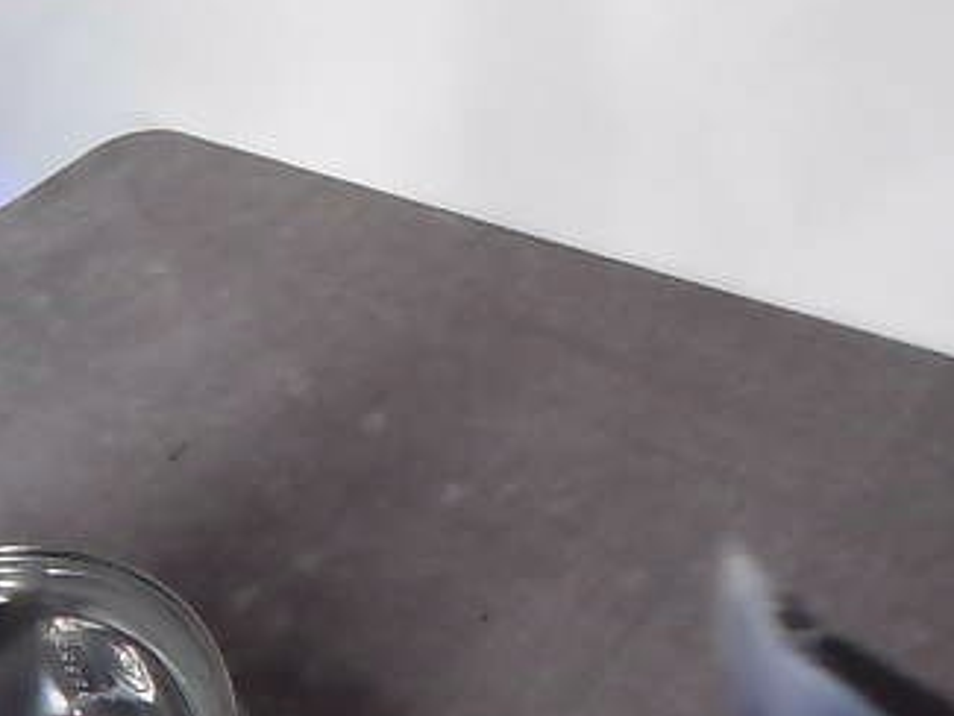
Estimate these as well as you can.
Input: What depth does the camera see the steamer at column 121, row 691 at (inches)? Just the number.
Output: 21.5
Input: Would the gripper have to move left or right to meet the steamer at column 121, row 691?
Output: left
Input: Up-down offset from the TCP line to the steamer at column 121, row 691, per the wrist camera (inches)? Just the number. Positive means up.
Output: -9.9
